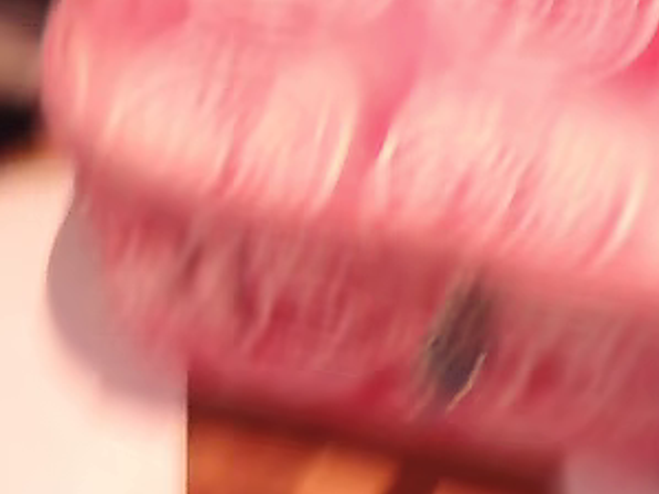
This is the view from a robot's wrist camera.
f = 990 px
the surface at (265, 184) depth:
0.196 metres
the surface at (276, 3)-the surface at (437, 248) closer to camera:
the surface at (437, 248)
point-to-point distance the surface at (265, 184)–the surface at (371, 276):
0.028 metres
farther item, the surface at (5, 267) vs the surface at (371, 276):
the surface at (5, 267)
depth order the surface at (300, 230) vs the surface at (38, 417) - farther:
the surface at (38, 417)
